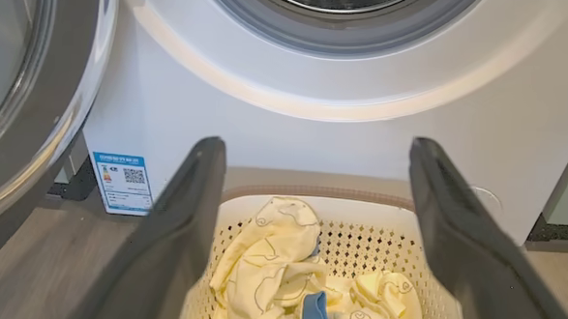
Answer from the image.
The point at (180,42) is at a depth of 20 in.
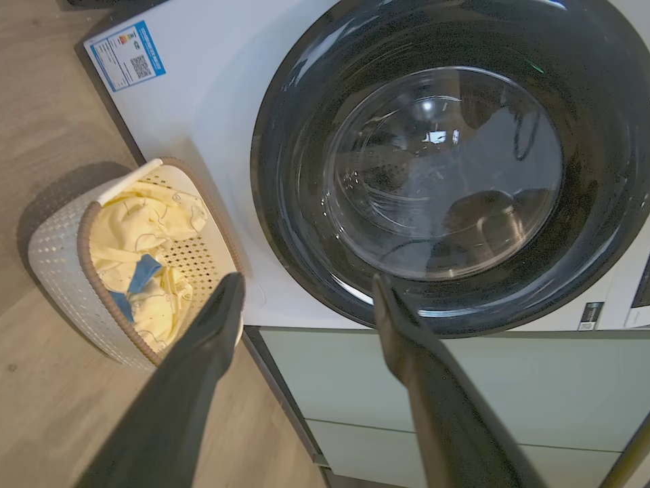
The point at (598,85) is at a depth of 13 in.
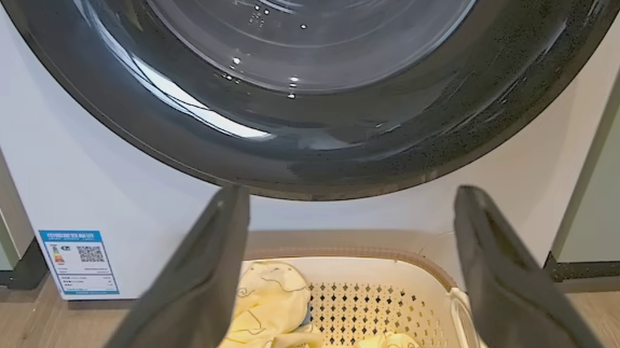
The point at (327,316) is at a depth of 24 in.
